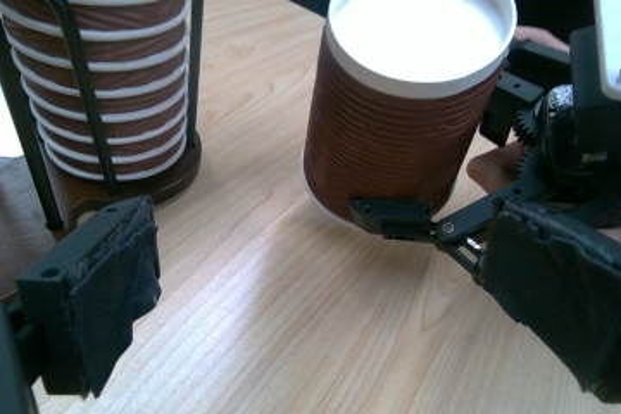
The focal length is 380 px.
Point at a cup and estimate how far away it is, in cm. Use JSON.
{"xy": [407, 112], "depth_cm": 14.2}
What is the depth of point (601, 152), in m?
0.15
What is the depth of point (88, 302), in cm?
6.8
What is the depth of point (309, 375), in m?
0.18
